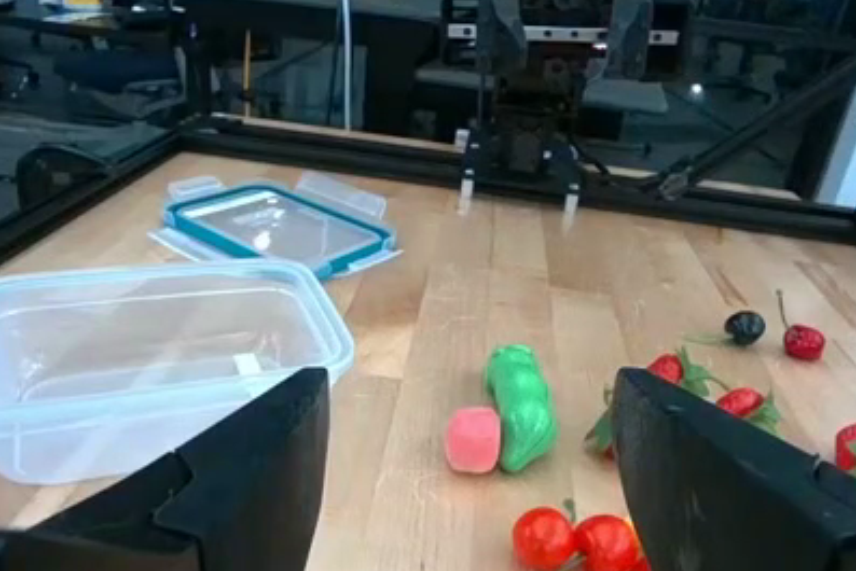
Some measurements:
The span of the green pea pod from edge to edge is 1.0 inches.
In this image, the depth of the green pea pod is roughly 14.2 inches.
